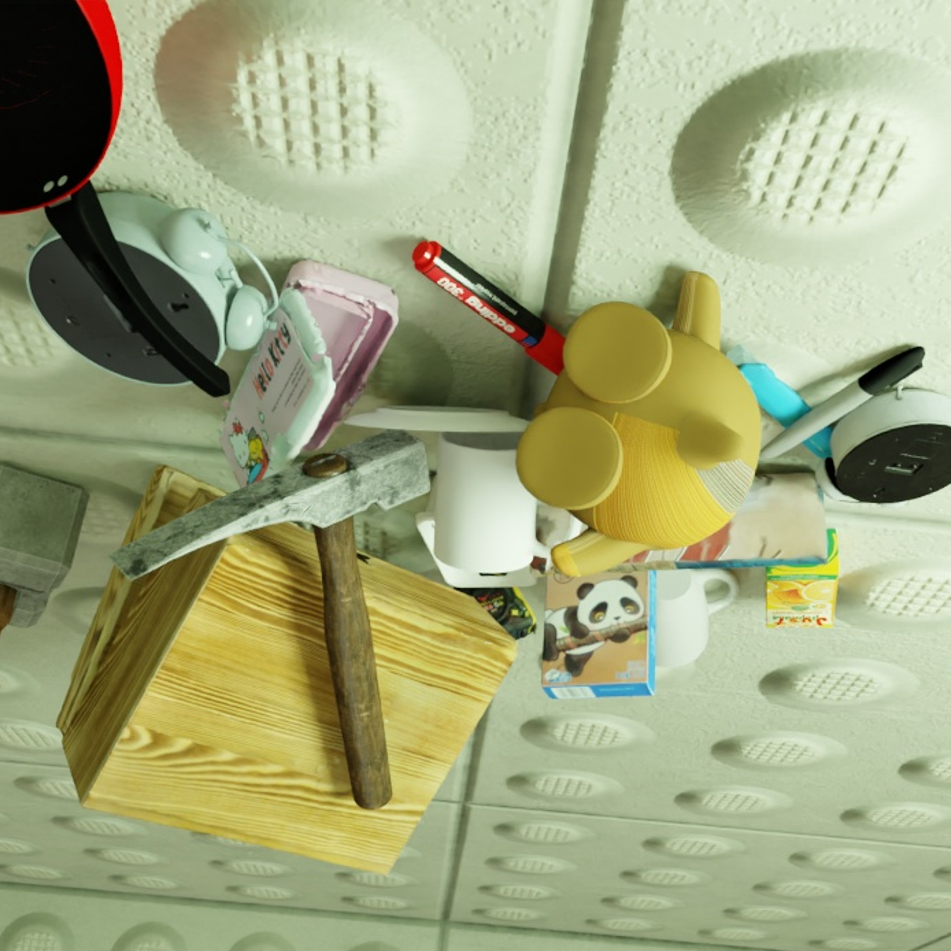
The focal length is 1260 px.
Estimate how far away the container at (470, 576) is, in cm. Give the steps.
Opposite edges: (415, 526), (534, 526)
Actual size across the line of sight ~ 9.8 cm
Size in pixels = 534 - 415 = 119 px
Distance = focal length * actual size / size in pixels = 1260 * 9.8 / 119 = 103.8 cm
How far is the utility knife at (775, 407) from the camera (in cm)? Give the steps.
Opposite edges: (727, 352), (830, 448)
Actual size across the line of sight ~ 9.8 cm
Size in pixels = sqrt((830 - 727)**2 + (448 - 352)**2) = 141 px
Distance = focal length * actual size / size in pixels = 1260 * 9.8 / 141 = 87.6 cm
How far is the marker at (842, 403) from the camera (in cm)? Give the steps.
Opposite edges: (759, 454), (924, 351)
Actual size across the line of sight ~ 13.1 cm
Size in pixels = sqrt((924 - 759)**2 + (454 - 351)**2) = 195 px
Distance = focal length * actual size / size in pixels = 1260 * 13.1 / 195 = 84.6 cm
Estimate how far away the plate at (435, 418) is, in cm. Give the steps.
Opposite edges: (348, 417), (527, 422)
Actual size across the line of sight ~ 12.4 cm
Size in pixels = sqrt((527 - 348)**2 + (422 - 417)**2) = 179 px
Distance = focal length * actual size / size in pixels = 1260 * 12.4 / 179 = 87.3 cm
